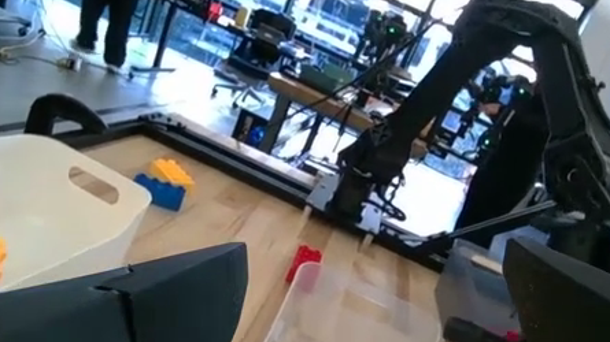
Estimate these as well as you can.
How much distance separates the camera from the spot at pixel (x=347, y=6) in m? Maybe 4.178 m.
How much distance separates the camera from the spot at pixel (x=6, y=125) in m? Maybe 2.475 m.
How much distance separates the camera from the spot at pixel (x=335, y=318) in m? Maybe 0.491 m.
How much distance separates the camera from the spot at pixel (x=559, y=60) in m? Maybe 0.429 m.
How much distance separates the camera from the spot at pixel (x=130, y=261) in m? Maybe 0.447 m.
How much distance separates the camera from the spot at pixel (x=350, y=246) in m? Maybe 0.680 m.
From this vantage point, how far off is the spot at pixel (x=132, y=78) in m? The spot at pixel (x=132, y=78) sits about 4.137 m away.
Estimate, in the real 3D scene, the distance from the spot at pixel (x=347, y=6) to the spot at pixel (x=132, y=78). I need it in m. They're about 2.082 m apart.
